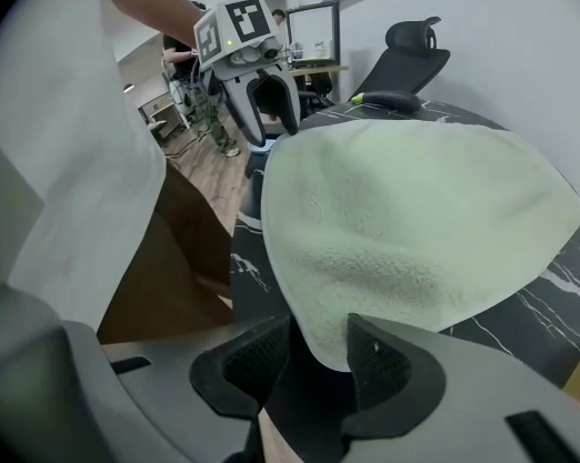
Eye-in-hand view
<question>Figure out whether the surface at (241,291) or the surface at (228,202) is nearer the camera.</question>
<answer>surface at (241,291)</answer>
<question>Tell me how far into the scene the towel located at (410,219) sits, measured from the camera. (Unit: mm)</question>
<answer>113</answer>
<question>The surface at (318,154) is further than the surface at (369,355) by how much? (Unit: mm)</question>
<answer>131</answer>
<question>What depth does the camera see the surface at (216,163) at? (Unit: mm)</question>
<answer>1793</answer>
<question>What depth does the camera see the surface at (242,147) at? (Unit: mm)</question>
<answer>1885</answer>
